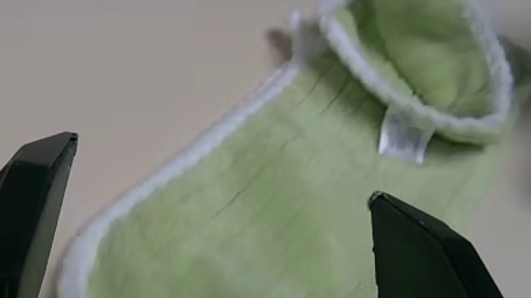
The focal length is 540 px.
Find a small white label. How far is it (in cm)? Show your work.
Location: (403, 141)
Endpoints: (381, 128), (426, 144)
Span in pixels = √((426 − 381)² + (144 − 128)²) = 48 px
Actual span ≈ 2.4 cm
Depth = focal length × actual span / span in pixels = 540 × 2.4 / 48 = 27.0 cm
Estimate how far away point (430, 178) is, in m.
0.267
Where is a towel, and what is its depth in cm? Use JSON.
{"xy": [223, 279], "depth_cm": 21.3}
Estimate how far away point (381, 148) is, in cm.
27.3
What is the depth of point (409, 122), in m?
0.276
